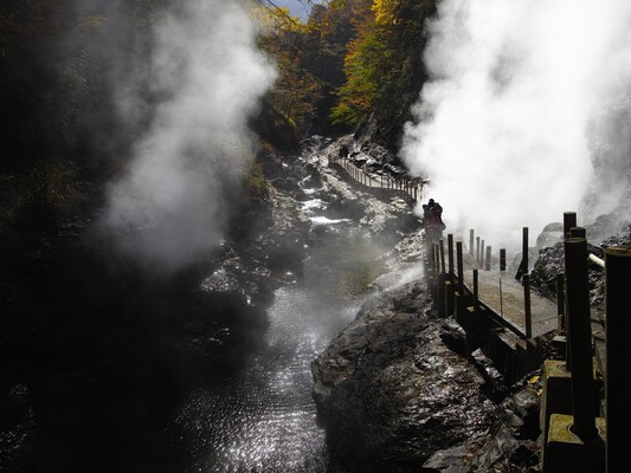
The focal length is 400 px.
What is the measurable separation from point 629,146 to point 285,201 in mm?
11743

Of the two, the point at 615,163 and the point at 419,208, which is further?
the point at 419,208

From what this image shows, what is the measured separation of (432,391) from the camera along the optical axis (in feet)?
19.7

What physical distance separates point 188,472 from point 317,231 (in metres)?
12.3

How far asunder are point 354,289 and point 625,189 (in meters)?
7.77

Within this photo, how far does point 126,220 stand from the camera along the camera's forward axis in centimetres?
1043

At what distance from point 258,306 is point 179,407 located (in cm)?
352

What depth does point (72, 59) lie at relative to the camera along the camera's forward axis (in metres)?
11.6

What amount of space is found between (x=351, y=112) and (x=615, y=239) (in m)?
25.6

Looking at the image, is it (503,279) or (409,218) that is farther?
(409,218)

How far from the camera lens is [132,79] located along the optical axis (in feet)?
42.7

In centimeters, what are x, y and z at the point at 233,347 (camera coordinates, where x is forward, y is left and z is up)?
(952, 189, -258)

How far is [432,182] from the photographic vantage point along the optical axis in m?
19.3

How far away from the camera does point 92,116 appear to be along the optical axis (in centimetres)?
1165

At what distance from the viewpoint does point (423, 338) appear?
300 inches

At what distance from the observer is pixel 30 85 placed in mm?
10591

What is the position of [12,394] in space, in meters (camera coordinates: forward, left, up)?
(7.35, 5.32, -2.78)

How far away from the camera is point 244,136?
17.5 meters

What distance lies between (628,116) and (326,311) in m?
10.2

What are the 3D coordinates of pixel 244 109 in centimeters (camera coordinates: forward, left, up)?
(1844, 319, 575)

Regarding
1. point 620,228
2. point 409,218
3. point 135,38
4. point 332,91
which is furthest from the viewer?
point 332,91

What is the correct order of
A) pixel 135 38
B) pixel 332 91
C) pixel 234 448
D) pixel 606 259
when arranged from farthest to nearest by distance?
1. pixel 332 91
2. pixel 135 38
3. pixel 234 448
4. pixel 606 259
